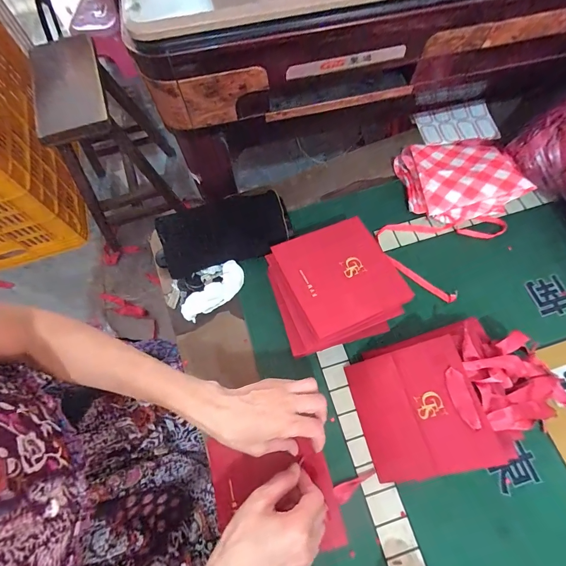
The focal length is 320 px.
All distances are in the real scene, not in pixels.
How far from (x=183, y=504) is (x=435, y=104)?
713mm

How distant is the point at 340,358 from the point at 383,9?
408 mm

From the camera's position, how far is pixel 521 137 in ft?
1.61

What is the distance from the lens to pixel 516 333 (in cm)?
40.0

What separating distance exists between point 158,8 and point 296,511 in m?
0.51

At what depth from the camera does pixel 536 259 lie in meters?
0.48

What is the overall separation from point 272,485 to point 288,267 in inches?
9.98

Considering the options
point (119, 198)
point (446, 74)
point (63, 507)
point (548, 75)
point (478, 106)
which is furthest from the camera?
point (119, 198)

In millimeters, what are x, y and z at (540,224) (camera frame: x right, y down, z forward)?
(402, -91, 503)

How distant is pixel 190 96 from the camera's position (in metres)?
0.37

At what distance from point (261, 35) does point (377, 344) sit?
0.39 metres

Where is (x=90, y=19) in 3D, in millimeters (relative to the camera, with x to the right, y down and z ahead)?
(-717, -981, 1200)

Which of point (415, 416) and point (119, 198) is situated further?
point (119, 198)

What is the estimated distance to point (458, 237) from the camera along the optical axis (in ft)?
1.65

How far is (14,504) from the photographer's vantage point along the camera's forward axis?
0.774 feet

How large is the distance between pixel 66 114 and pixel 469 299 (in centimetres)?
116.5

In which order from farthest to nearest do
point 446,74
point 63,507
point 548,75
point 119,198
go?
point 119,198 → point 548,75 → point 446,74 → point 63,507

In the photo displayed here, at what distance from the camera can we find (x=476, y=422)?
348mm

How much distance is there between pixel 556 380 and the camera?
0.41 meters

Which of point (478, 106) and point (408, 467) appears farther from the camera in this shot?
point (478, 106)

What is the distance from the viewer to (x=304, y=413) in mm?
344

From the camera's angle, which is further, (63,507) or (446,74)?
(446,74)

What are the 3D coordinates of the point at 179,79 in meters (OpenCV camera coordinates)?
(-0.113, -0.222, 0.351)
